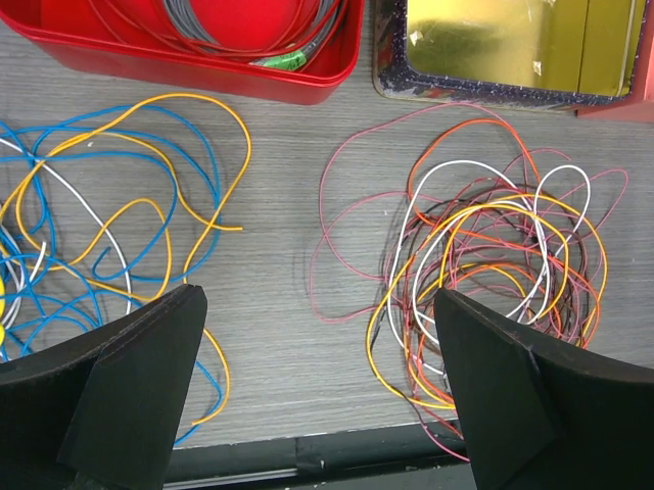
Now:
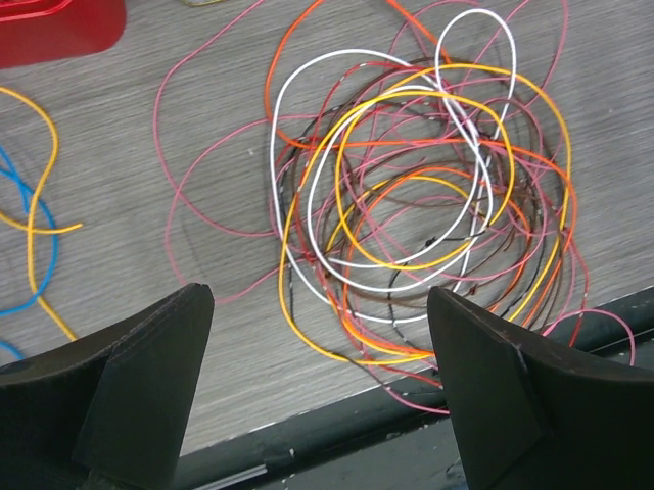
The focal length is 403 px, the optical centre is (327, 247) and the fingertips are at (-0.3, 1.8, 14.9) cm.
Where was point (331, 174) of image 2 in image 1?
[438, 247]
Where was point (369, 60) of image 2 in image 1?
[488, 174]
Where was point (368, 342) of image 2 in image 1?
[421, 384]
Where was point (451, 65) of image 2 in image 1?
[542, 196]
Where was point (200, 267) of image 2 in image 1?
[316, 289]
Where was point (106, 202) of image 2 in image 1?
[266, 217]
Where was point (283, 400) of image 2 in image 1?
[339, 416]
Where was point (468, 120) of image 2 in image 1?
[545, 239]
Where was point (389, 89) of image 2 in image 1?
[497, 200]
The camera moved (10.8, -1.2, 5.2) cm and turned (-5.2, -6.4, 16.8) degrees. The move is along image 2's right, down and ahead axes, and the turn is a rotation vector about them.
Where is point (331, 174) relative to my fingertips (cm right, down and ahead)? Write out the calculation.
Same point in image 1: (438, 247)
Lens distortion: small
Without the rotation = (438, 247) rotated by (5.2, 6.4, -16.8) degrees = (478, 170)
Shift in x = 478 - 331 = 147 px
Pixels from centre = 478 - 327 = 151 px
Depth = (focal length × move right - pixels from centre × move ahead) / shift = (403 × 10.8 - 151 × 5.2) / 147 = (4352.4 - 785.2) / 147 = 3567.2 / 147 = 24.3 cm
Right of the camera = (x - centre x) × depth / focal length = (331 - 327) × 24.3 / 403 = 0.2 cm
Down from the camera = (y - centre y) × depth / focal length = (174 - 247) × 24.3 / 403 = -4.4 cm
From the fingertips = (right, down, depth) - fingertips = (0.2, -4.4, 24.3) - (-0.3, 1.8, 14.9) = (0.5, -6.2, 9.4) cm
Between the fingers? no
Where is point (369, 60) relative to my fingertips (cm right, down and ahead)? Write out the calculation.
Same point in image 1: (488, 174)
Lens distortion: small
Without the rotation = (488, 174) rotated by (5.2, 6.4, -16.8) degrees = (511, 77)
Shift in x = 511 - 369 = 142 px
Pixels from centre = 511 - 327 = 184 px
Depth = (focal length × move right - pixels from centre × move ahead) / shift = (403 × 10.8 - 184 × 5.2) / 142 = (4352.4 - 956.8) / 142 = 3395.6 / 142 = 23.9 cm
Right of the camera = (x - centre x) × depth / focal length = (369 - 327) × 23.9 / 403 = 2.5 cm
Down from the camera = (y - centre y) × depth / focal length = (60 - 247) × 23.9 / 403 = -11.1 cm
From the fingertips = (right, down, depth) - fingertips = (2.5, -11.1, 23.9) - (-0.3, 1.8, 14.9) = (2.8, -12.9, 9.0) cm
Between the fingers? no
